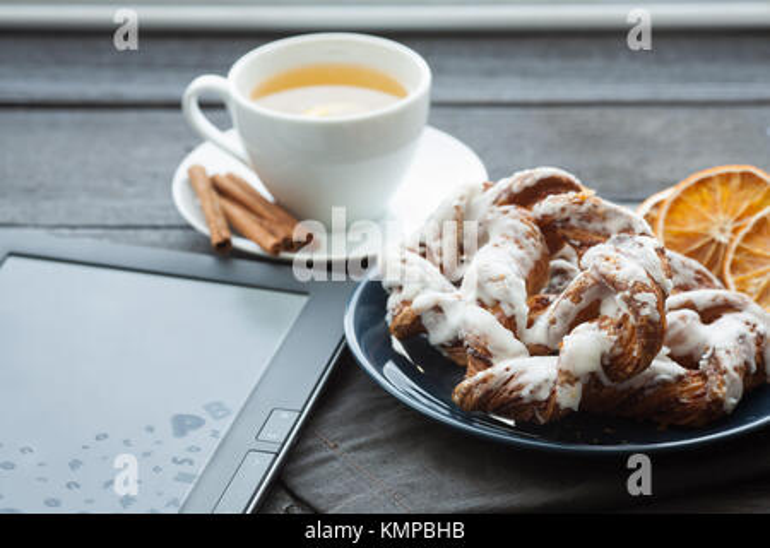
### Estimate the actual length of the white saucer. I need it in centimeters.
15.4

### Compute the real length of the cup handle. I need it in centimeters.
4.9

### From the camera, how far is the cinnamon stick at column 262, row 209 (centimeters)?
67.9

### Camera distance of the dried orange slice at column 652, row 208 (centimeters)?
64.3

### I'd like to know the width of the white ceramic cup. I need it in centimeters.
8.7

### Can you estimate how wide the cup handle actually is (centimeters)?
2.3

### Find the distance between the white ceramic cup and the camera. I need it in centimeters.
65.2

